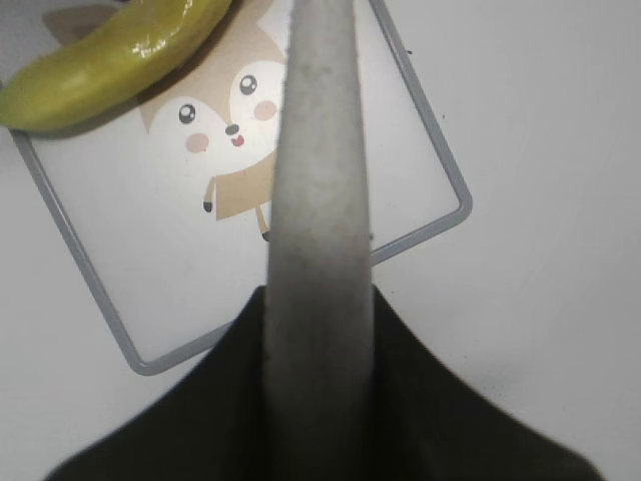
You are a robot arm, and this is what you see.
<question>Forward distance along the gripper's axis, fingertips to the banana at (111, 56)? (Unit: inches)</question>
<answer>Around 6.4 in forward.</answer>
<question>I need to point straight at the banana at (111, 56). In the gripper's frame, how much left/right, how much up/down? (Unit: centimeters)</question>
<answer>The gripper should go 10.0 cm to the left and 4.6 cm up.</answer>
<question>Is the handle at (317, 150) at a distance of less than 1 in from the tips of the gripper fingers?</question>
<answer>no</answer>
